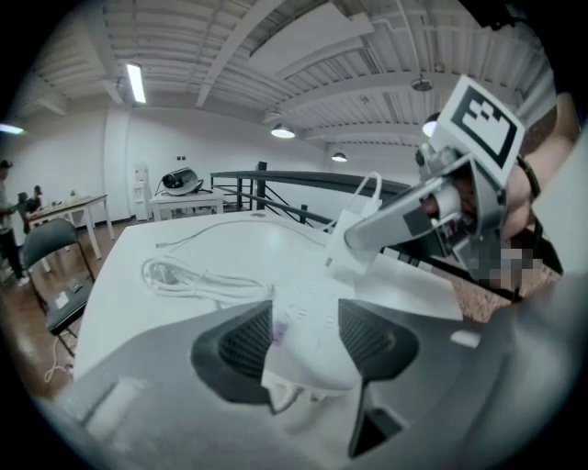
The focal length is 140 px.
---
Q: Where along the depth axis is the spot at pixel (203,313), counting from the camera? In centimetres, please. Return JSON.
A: {"answer_cm": 13.2}
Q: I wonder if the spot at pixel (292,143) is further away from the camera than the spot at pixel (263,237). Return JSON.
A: {"answer": true}
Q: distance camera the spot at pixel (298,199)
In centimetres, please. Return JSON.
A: {"answer_cm": 490.0}
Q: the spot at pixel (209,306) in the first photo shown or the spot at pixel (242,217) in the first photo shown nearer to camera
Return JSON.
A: {"answer": "spot at pixel (209,306) in the first photo shown"}
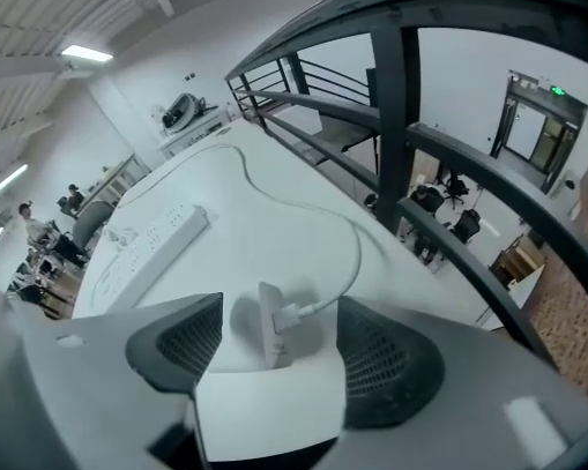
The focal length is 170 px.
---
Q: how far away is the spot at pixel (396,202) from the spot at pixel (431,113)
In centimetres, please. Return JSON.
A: {"answer_cm": 472.2}
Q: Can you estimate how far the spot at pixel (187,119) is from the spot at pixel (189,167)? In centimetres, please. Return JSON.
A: {"answer_cm": 93.5}
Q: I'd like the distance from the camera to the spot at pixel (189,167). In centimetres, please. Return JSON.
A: {"answer_cm": 40.4}
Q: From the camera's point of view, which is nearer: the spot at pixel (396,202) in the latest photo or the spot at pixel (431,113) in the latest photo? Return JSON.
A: {"answer": "spot at pixel (396,202) in the latest photo"}
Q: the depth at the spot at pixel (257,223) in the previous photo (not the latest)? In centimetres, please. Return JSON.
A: {"answer_cm": 48.6}
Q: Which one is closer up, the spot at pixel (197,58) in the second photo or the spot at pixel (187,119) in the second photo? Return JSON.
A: {"answer": "spot at pixel (187,119) in the second photo"}
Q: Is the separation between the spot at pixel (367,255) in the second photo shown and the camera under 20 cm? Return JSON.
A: {"answer": true}
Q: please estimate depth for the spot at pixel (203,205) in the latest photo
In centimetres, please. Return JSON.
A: {"answer_cm": 26.3}
